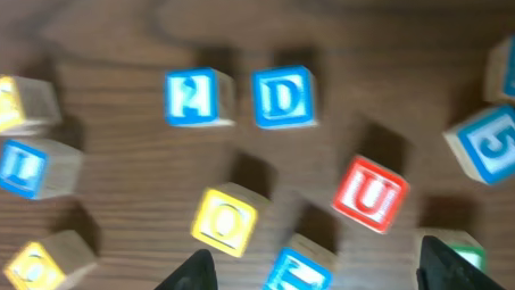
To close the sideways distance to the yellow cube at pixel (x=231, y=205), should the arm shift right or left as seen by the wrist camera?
Left
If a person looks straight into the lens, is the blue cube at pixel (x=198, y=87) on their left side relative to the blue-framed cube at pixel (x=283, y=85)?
No
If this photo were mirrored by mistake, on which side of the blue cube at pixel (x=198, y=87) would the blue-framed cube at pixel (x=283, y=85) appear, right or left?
Left
